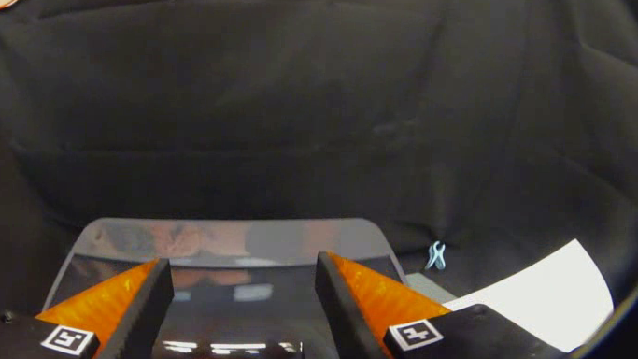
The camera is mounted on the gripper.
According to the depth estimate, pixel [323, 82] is 66 centimeters from the camera.
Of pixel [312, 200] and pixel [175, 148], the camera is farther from pixel [312, 200].
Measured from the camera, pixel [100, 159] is 63 centimeters away.
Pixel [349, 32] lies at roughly 59 centimeters from the camera.
